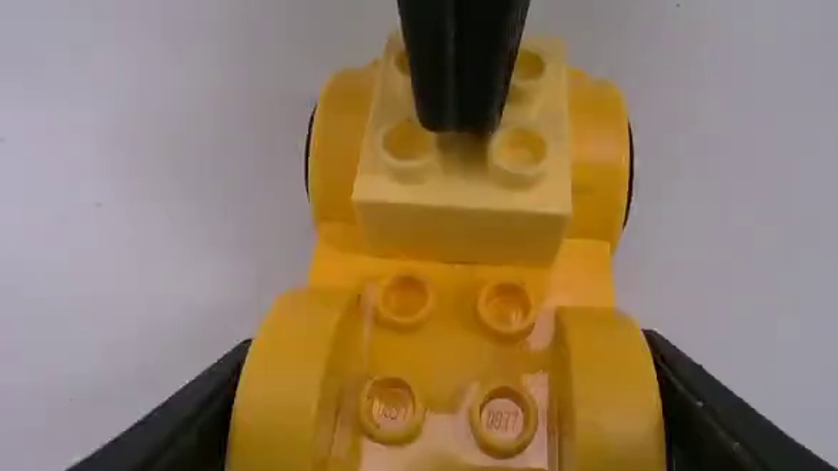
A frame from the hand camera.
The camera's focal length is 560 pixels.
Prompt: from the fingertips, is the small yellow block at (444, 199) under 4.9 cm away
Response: yes

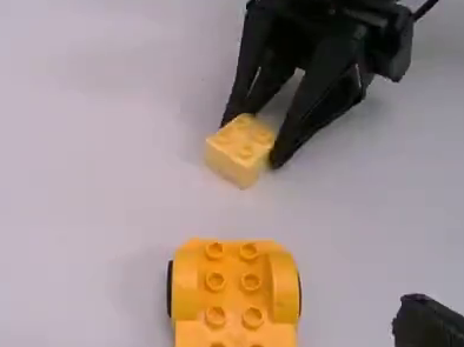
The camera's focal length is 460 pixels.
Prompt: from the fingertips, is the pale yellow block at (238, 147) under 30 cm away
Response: yes

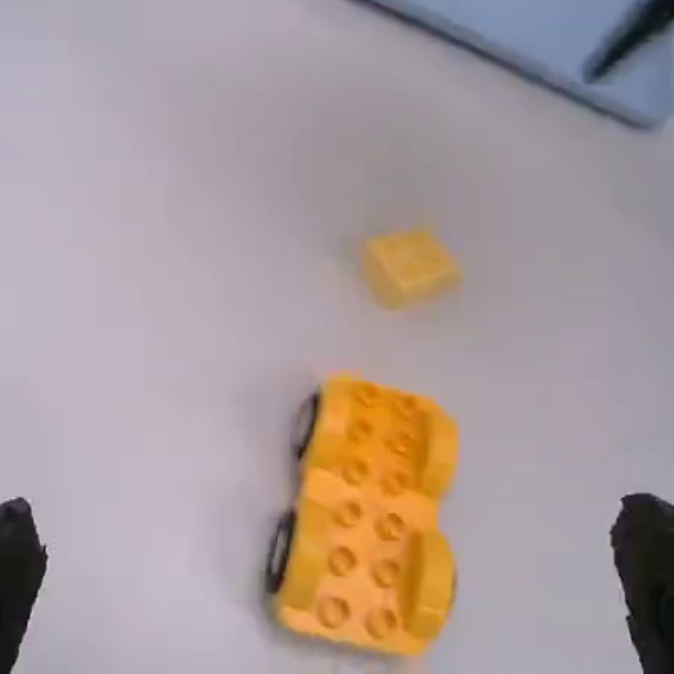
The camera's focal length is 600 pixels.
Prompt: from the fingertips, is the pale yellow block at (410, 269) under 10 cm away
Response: no

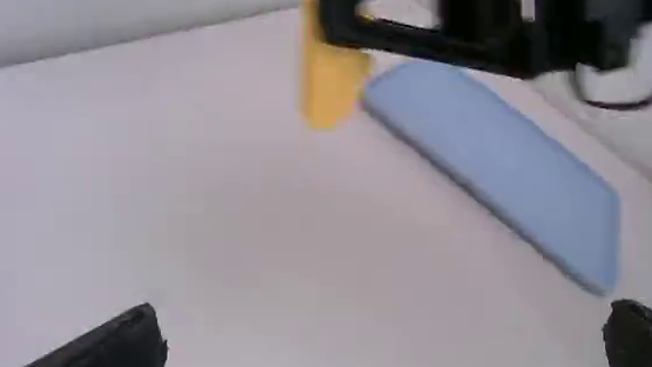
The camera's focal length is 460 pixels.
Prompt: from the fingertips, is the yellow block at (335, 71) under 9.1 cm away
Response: no

